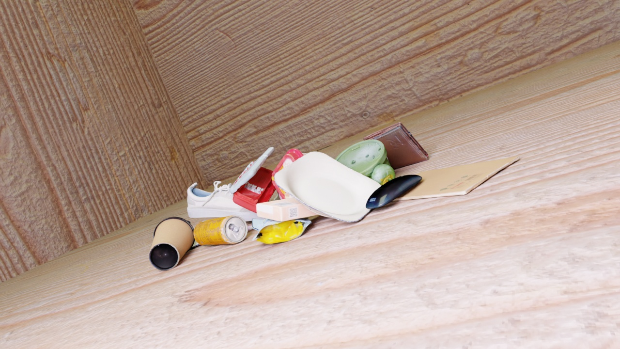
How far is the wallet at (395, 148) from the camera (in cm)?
100.5
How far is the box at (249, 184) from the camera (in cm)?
105.2
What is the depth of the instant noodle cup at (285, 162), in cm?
103.8
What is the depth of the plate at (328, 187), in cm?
76.6
